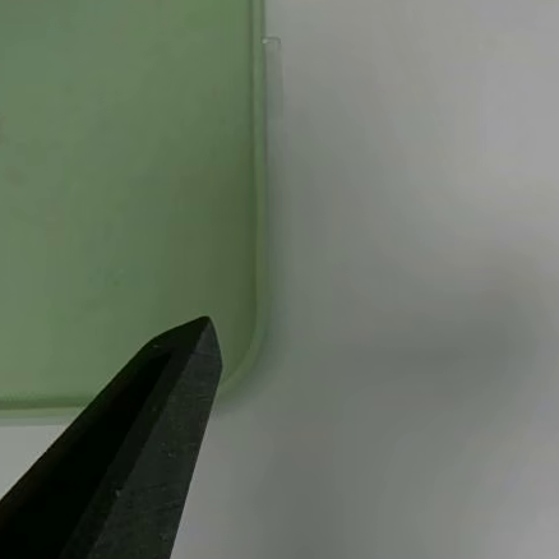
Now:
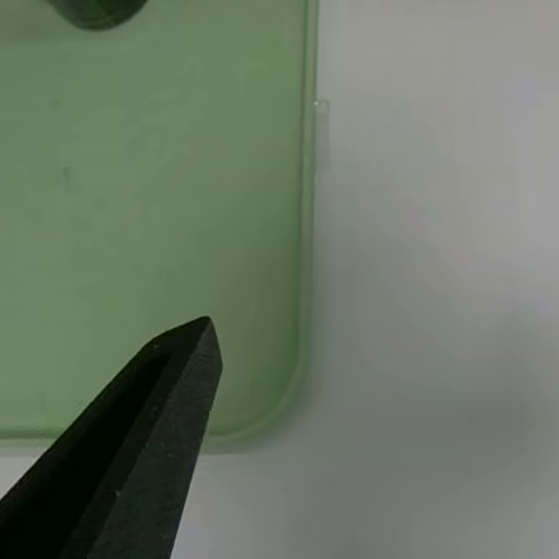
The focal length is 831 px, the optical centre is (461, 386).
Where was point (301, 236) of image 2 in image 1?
[255, 187]
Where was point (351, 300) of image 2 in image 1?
[311, 255]
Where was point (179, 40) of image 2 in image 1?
out of view
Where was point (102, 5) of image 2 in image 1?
out of view
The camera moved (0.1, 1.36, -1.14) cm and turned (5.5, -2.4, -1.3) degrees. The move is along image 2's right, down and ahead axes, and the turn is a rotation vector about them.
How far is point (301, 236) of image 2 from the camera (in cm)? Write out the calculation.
In image 1: (255, 187)
Lens distortion: small
Without the rotation = (255, 187) rotated by (-5.5, 2.4, 1.3) degrees = (299, 267)
Disparity in y = 267 - 236 = 31 px
Pixels from centre = 267 - 386 = -119 px
Depth = (focal length × move down - pixels from centre × move ahead) / disparity = (831 × 1.36 - (-119) × (-1.14)) / 31 = (1130.16 - 135.66) / 31 = 994.5 / 31 = 32.1 cm
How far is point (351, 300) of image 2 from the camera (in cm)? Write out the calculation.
In image 1: (311, 255)
Lens distortion: small
Without the rotation = (311, 255) rotated by (-5.5, 2.4, 1.3) degrees = (350, 333)
Disparity in y = 333 - 300 = 33 px
Pixels from centre = 333 - 386 = -53 px
Depth = (focal length × move down - pixels from centre × move ahead) / disparity = (831 × 1.36 - (-53) × (-1.14)) / 33 = (1130.16 - 60.42) / 33 = 1069.74 / 33 = 32.4 cm
